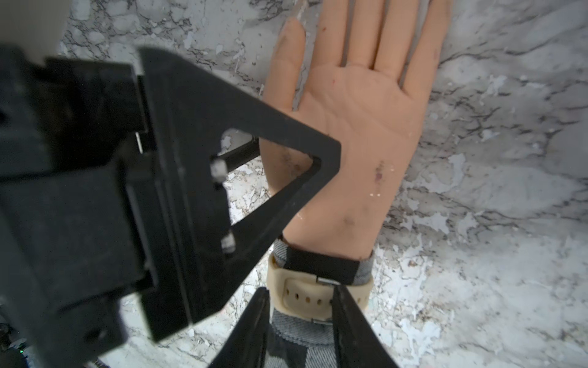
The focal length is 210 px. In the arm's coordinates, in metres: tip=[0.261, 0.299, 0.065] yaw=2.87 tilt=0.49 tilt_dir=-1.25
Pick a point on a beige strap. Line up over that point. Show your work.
Beige strap: at (305, 298)
Where the gripper would land: (319, 251)
Gap right in the image ~ 0.003 m
Gap up in the image ~ -0.002 m
Image right, in the arm's axes = (cos(yaw), sin(yaw)) = (cos(2.87), sin(2.87)) = (-0.963, 0.268)
Image up, in the arm's axes = (-sin(yaw), cos(yaw)) = (-0.268, -0.963)
Move = gap right * image right + gap up * image up = 0.003 * (-0.963, 0.268) + (-0.002) * (-0.268, -0.963) = (-0.002, 0.003) m
Goal = tip + move = (0.261, 0.299) + (-0.002, 0.003) = (0.259, 0.302) m
Distance to move = sqrt((-0.002)**2 + 0.003**2) = 0.004 m
Lined up before moving (within 0.02 m)? 0.004 < 0.02, so yes
